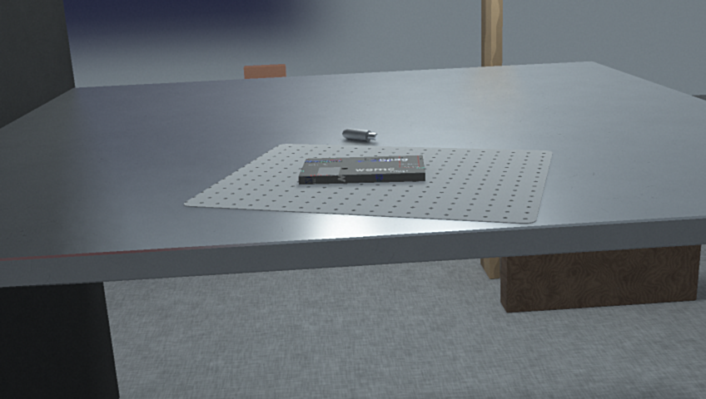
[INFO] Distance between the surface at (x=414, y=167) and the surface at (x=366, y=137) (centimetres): 19.8
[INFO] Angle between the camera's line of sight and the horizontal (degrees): 17
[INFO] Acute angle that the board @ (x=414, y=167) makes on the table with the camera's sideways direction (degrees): 3
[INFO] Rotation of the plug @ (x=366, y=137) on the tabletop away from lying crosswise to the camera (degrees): 35
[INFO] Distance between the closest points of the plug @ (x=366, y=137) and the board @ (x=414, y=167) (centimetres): 12.3
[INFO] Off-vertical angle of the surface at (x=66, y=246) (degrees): 90
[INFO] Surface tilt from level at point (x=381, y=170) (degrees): 2
